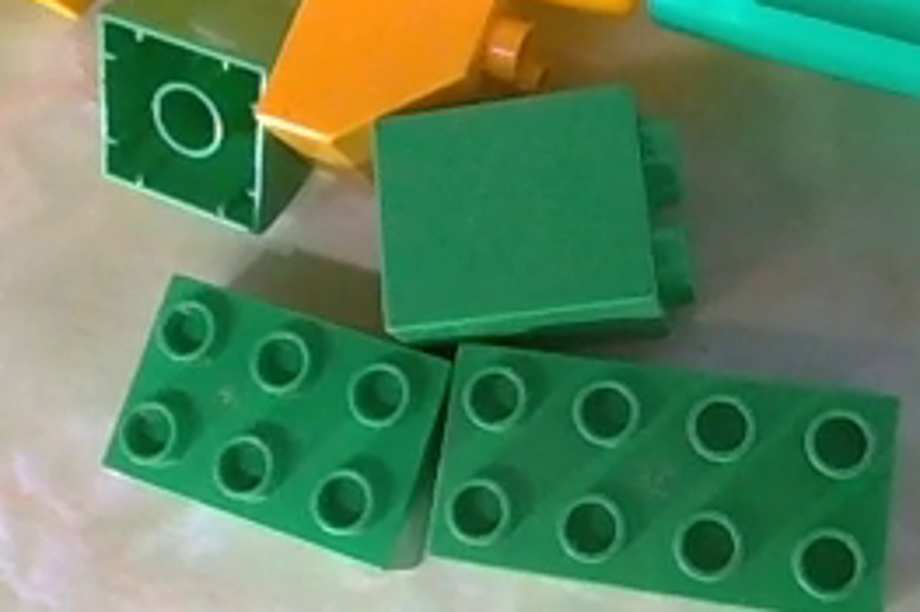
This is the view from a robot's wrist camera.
In which direction, left or right, would the small green brick near (x=638, y=477) travel across the frame if it were brought toward the middle?
Answer:
left
Which side of centre would the small green brick near (x=638, y=477) appear on in a copy of this photo wrongly mirrored left-to-right once, left or right?
Answer:
left
